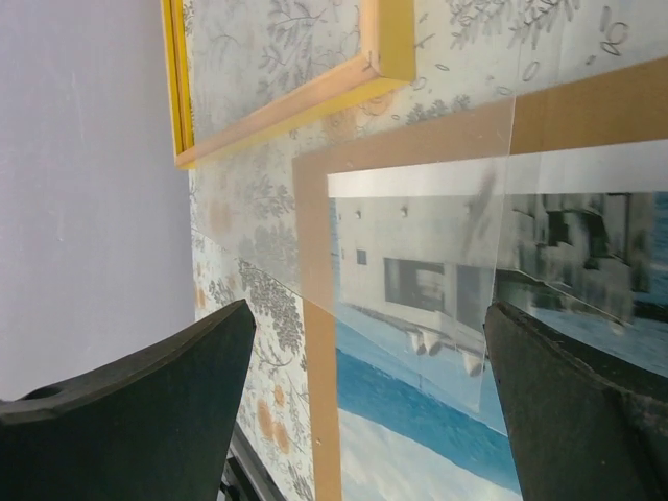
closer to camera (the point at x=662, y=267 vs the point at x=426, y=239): the point at x=662, y=267
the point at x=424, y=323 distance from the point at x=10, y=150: 55.7 cm
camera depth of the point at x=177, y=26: 54.7 cm
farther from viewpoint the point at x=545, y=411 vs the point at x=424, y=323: the point at x=424, y=323
